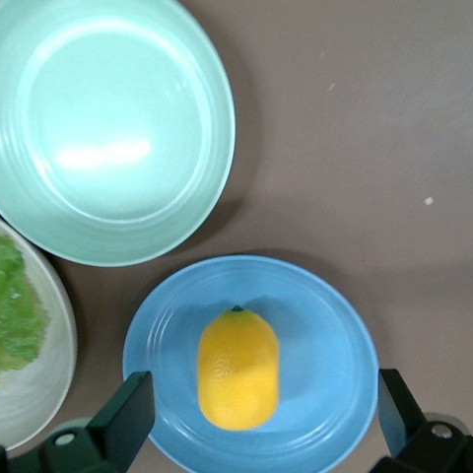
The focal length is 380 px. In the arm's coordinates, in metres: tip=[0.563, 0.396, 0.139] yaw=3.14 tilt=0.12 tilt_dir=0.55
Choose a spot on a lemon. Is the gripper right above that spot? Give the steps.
Lemon: pixel (239, 347)
Where the gripper would land: (292, 288)
Gap right in the image ≈ -0.033 m
Gap up in the image ≈ -0.029 m
Image right, in the arm's axes = (cos(yaw), sin(yaw)) = (cos(3.14), sin(3.14)) = (-1.000, 0.002)
Image up, in the arm's axes = (-sin(yaw), cos(yaw)) = (-0.002, -1.000)
Move = gap right * image right + gap up * image up = -0.033 * (-1.000, 0.002) + (-0.029) * (-0.002, -1.000) = (0.033, 0.029) m
New position = tip + move = (0.563, 0.396) + (0.033, 0.029) = (0.596, 0.425) m
Distance to move = sqrt(0.033^2 + 0.029^2) = 0.044 m
Lined up (within 0.02 m)? 0.044 >= 0.02, so no
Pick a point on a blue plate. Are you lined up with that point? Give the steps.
Blue plate: pixel (329, 365)
Where the gripper would land: (292, 288)
Gap right in the image ≈ 0.027 m
Gap up in the image ≈ -0.062 m
Image right, in the arm's axes = (cos(yaw), sin(yaw)) = (cos(3.14), sin(3.14)) = (-1.000, 0.002)
Image up, in the arm's axes = (-sin(yaw), cos(yaw)) = (-0.002, -1.000)
Move = gap right * image right + gap up * image up = 0.027 * (-1.000, 0.002) + (-0.062) * (-0.002, -1.000) = (-0.027, 0.062) m
New position = tip + move = (0.563, 0.396) + (-0.027, 0.062) = (0.536, 0.458) m
Distance to move = sqrt((-0.027)^2 + 0.062^2) = 0.068 m
Lined up (within 0.02 m)? 0.068 >= 0.02, so no
